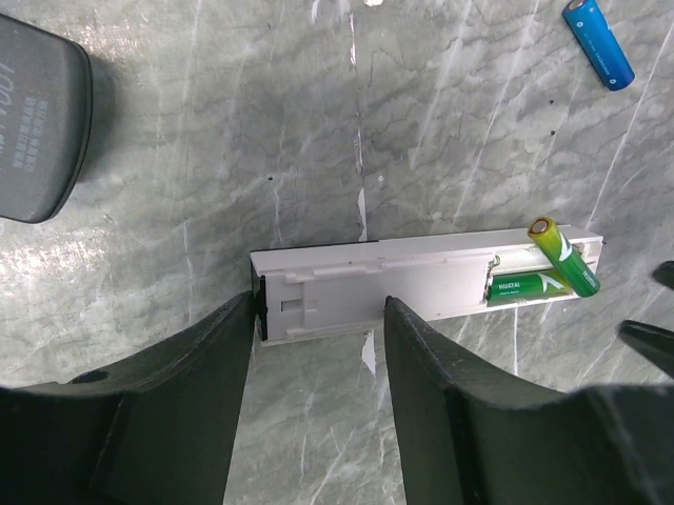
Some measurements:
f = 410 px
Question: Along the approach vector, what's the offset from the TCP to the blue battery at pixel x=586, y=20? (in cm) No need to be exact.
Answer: 9 cm

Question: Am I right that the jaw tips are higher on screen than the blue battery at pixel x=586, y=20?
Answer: no

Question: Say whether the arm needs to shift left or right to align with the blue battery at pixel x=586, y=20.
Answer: right

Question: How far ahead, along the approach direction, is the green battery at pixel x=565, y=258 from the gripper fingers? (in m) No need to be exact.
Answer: 0.02 m

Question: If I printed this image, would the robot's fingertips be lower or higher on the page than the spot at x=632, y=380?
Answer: higher

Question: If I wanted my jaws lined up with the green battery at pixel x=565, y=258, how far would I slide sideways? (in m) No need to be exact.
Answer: right: 0.10 m

